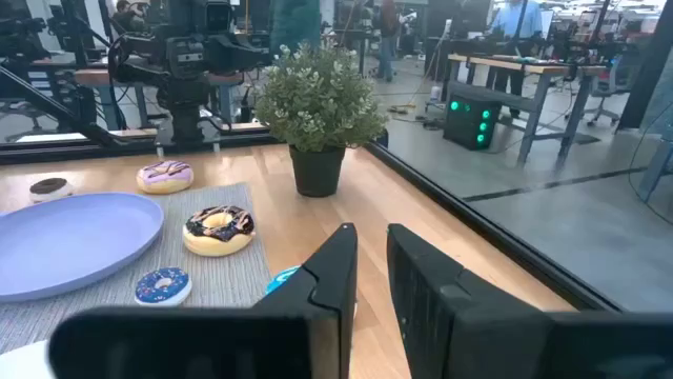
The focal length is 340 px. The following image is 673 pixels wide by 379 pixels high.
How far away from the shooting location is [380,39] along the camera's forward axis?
4127 mm

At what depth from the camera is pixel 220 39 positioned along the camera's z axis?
0.522m

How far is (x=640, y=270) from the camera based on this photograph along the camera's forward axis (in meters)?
1.774

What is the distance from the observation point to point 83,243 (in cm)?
39.4

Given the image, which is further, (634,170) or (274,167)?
(634,170)

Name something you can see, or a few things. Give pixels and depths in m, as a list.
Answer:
- chocolate-white donut [219,228]: 0.389 m
- pink donut [164,175]: 0.524 m

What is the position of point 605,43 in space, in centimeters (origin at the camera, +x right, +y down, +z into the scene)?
(249.6, -135.5, 310.6)

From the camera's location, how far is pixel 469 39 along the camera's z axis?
376.5 cm

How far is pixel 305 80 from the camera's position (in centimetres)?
43.1

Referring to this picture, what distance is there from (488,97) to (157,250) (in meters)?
3.521

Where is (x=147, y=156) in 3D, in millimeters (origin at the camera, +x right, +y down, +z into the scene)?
(-371, -67, 666)

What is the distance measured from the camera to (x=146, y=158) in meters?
0.655

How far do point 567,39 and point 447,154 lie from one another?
1498 mm

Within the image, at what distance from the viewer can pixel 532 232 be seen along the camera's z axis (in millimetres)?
2075

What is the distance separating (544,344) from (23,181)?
0.737m

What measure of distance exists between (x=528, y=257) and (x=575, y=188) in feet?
9.233

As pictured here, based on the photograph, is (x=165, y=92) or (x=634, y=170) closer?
(x=165, y=92)

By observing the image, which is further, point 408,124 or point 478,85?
point 408,124
